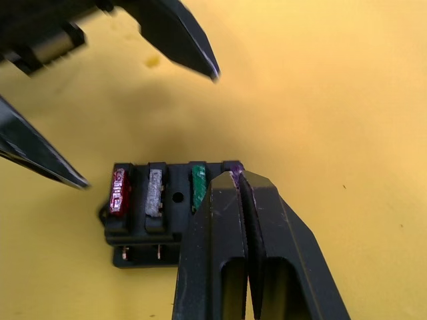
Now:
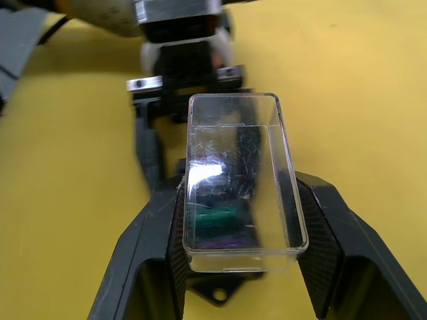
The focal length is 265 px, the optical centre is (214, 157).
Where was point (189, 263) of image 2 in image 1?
on the gripper
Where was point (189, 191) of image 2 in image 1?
moved
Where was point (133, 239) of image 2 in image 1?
on the gripper
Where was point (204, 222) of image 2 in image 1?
moved
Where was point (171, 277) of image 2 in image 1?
on the gripper
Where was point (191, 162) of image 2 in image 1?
moved
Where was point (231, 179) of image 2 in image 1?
moved
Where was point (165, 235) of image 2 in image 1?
on the gripper
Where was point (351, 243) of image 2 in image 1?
on the gripper
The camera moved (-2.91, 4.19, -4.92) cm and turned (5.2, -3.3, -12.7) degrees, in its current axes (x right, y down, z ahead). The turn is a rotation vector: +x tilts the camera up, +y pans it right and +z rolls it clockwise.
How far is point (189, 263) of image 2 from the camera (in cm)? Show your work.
Match in image 1: it moves with the camera, so can't triangulate
Estimated depth: about 7.7 cm
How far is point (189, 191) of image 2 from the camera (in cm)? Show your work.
Match in image 1: it moved, so can't triangulate
Estimated depth: about 8.5 cm
